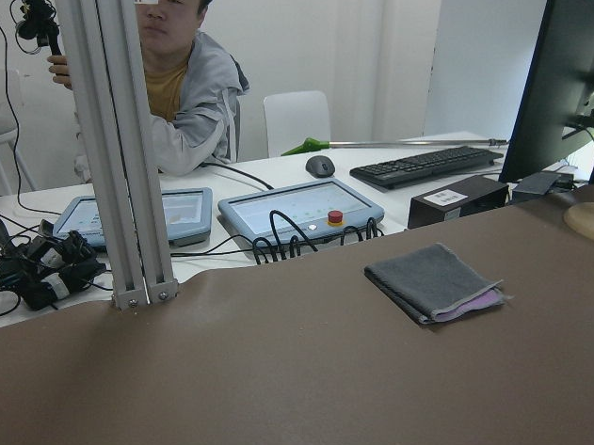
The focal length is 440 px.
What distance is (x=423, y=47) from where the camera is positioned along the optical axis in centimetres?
202.2

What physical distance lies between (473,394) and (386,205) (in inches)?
24.92

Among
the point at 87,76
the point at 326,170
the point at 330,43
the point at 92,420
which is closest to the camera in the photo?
the point at 92,420

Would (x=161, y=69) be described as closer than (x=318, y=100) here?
Yes

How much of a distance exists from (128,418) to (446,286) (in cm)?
36.4

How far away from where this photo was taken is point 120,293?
0.479m

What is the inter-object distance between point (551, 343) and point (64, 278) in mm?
660

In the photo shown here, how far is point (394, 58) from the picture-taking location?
7.193ft

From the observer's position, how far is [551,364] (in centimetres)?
42.0

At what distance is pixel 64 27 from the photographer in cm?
37.2

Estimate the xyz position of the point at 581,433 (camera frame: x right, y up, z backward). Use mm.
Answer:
(232, -172, -353)

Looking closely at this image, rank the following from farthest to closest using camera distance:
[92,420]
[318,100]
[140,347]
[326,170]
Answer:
[318,100] > [326,170] > [140,347] > [92,420]

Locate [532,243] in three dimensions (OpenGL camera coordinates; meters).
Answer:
(0.341, -0.030, -0.633)

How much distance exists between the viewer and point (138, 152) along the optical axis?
1.416 feet

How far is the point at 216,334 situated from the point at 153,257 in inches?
4.35

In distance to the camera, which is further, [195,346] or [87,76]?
[195,346]

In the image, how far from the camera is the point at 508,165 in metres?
0.734

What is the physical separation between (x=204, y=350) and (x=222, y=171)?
0.790 m

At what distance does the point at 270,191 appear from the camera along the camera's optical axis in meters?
0.980

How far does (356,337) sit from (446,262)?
0.181 metres

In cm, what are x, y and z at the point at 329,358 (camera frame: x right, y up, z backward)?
(3.1, -13.4, -42.8)

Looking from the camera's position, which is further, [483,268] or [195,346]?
[483,268]

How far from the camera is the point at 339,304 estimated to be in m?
0.504
